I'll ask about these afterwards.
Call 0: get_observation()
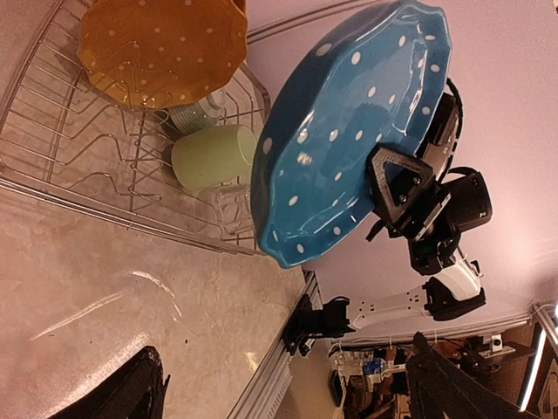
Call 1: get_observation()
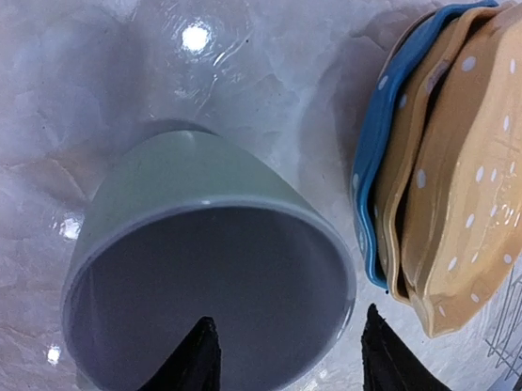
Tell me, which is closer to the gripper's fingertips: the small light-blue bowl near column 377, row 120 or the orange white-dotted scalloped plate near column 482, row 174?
the small light-blue bowl

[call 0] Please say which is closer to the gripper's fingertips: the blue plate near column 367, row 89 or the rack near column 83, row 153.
the blue plate

